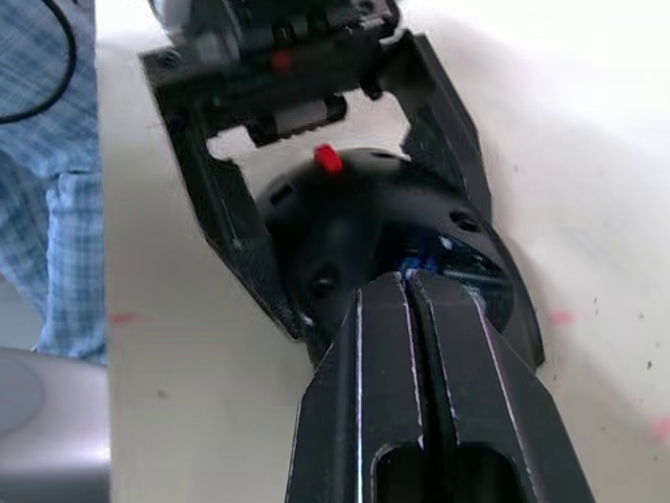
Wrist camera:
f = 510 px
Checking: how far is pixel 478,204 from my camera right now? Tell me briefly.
Relative to the camera, pixel 478,204 sits at a depth of 157 millimetres.

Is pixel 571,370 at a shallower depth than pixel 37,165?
yes

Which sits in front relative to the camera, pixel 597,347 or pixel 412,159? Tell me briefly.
Of pixel 597,347 and pixel 412,159, the shallower in depth is pixel 597,347.

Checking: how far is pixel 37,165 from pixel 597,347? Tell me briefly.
A straight line from pixel 37,165 to pixel 597,347 would be 763 millimetres long.

